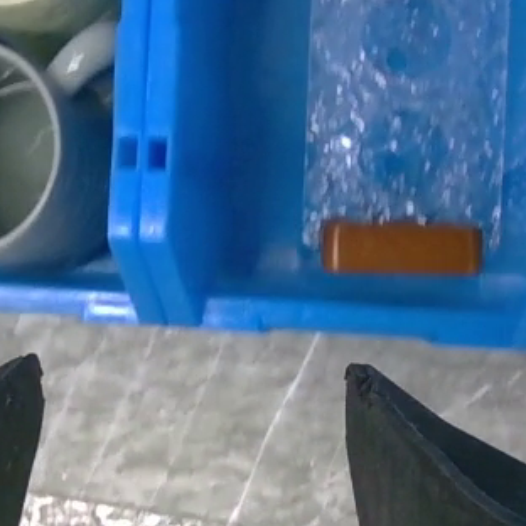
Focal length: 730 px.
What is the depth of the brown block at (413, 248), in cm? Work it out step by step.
Actual span ~ 5.9 cm
Opposite edges: (322, 247), (481, 249)
Span in the image = sqrt((481 - 322)**2 + (249 - 247)**2) = 159 px
Depth = focal length * actual span / span in the image = 730 * 5.9 / 159 = 27.1 cm
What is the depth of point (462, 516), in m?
0.075
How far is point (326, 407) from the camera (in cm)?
36.2
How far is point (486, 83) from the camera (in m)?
0.332
